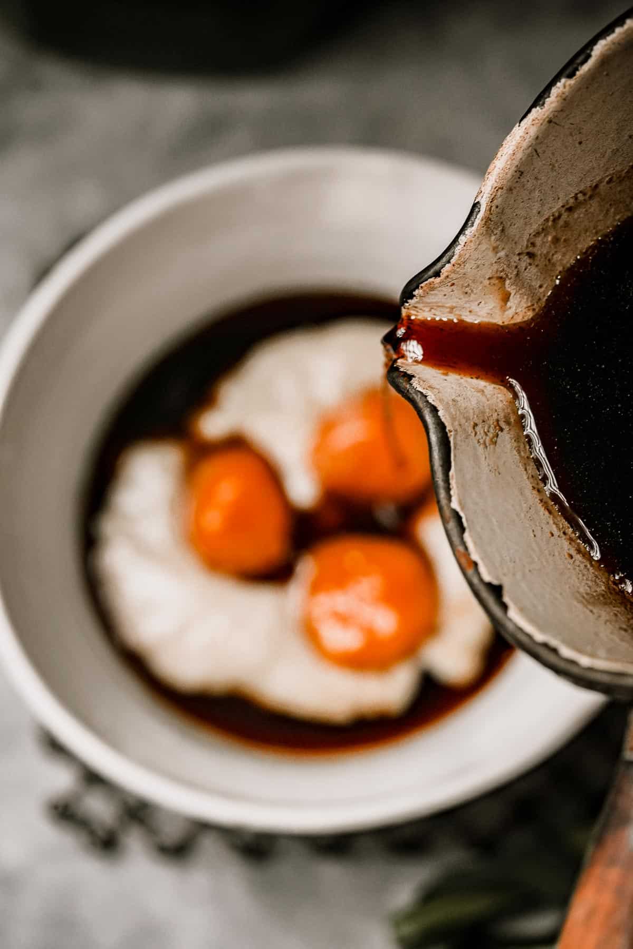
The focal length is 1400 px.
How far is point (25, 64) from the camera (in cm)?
37.4
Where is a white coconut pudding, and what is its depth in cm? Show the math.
Location: (288, 543)
Edges: (183, 366), (365, 719)
Size in pixels = √((365 − 183)² + (719 − 366)²) = 397 px
True size ≈ 9.7 cm
Distance = focal length × true size ÷ size in pixels = 1400 × 9.7 ÷ 397 = 34.2 cm
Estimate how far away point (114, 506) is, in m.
0.35
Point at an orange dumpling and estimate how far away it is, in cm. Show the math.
Location: (368, 601)
Edges: (316, 545), (415, 651)
Size in pixels = √((415 − 316)² + (651 − 545)²) = 145 px
True size ≈ 3.5 cm
Distance = focal length × true size ÷ size in pixels = 1400 × 3.5 ÷ 145 = 33.8 cm
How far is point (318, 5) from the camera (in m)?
0.36
